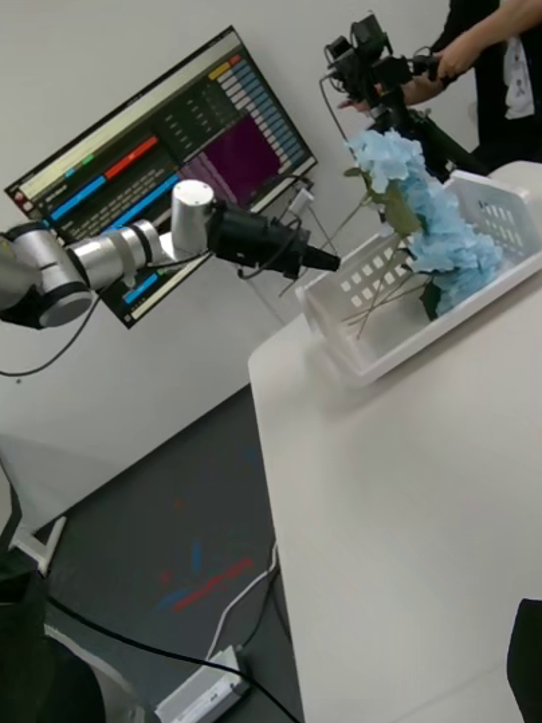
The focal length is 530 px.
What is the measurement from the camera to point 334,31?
7.357 ft

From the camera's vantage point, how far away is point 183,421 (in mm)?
2964

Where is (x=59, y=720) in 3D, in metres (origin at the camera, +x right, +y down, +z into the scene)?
(-0.158, 0.270, 0.391)

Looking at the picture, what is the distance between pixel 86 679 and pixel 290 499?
1.232 ft

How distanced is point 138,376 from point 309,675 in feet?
7.83

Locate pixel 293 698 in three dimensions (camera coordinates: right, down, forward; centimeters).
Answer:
(5.7, 87.9, 137.1)

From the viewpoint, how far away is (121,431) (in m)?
2.92

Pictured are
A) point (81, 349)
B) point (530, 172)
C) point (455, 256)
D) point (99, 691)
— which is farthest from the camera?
point (81, 349)

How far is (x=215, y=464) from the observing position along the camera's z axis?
2.52 metres

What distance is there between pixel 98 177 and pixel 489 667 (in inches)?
75.12

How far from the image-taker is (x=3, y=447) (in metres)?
2.85

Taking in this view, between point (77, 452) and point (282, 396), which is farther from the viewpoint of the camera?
point (77, 452)

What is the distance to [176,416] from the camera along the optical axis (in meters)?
2.94

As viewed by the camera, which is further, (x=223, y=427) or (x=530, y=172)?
(x=223, y=427)

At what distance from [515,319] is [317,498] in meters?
0.37

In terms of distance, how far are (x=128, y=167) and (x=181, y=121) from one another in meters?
0.28

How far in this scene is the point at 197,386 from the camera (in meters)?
2.88

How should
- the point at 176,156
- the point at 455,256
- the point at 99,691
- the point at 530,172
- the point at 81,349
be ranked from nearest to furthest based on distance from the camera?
the point at 99,691, the point at 455,256, the point at 530,172, the point at 176,156, the point at 81,349

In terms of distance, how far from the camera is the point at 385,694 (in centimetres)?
47.2

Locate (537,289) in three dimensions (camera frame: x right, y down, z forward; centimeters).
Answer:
(38.4, -10.5, 75.9)

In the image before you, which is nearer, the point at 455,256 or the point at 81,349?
the point at 455,256

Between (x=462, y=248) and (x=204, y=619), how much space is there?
1.53m

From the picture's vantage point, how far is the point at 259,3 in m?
2.15
